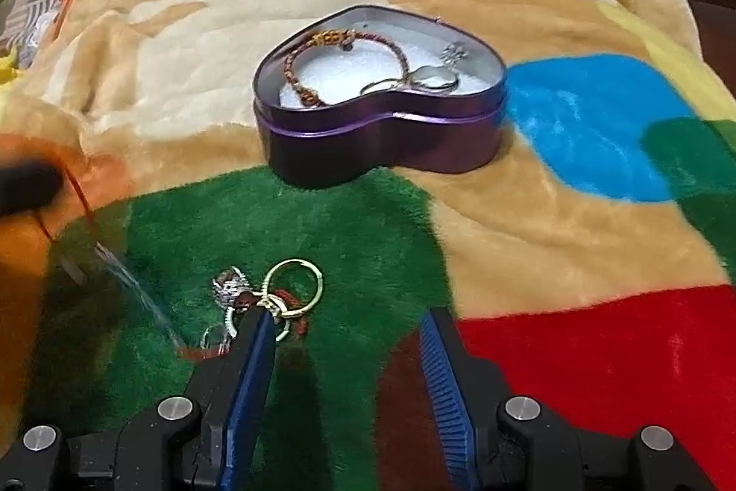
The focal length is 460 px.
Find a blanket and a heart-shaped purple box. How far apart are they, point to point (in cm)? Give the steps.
Blanket: pixel (640, 265), depth ≈ 12.9 cm
Heart-shaped purple box: pixel (321, 147), depth ≈ 16.4 cm
Offset across the image ≈ 11.4 cm
Depth offset = 16.4 − 12.9 = 3.5 cm
Total distance = √(offset across the image² + depth offset²) = √(11.4² + 3.5²) = 11.9 cm
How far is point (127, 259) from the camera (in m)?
0.167
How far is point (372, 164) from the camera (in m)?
0.175
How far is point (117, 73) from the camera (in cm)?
26.3
